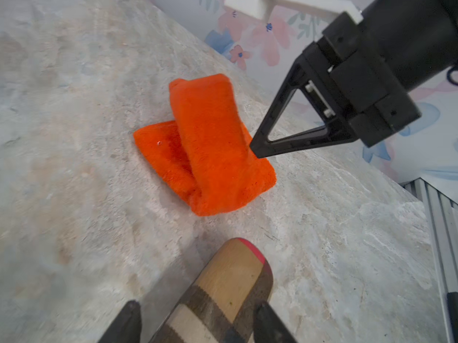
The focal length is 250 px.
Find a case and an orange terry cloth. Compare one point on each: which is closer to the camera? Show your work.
Case: pixel (217, 319), depth ~ 17.9 cm
Orange terry cloth: pixel (213, 152), depth ~ 23.9 cm
Depths: 17.9 < 23.9
Closer: case
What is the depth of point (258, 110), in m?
0.394
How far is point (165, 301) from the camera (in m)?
0.207
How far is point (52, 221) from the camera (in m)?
0.206
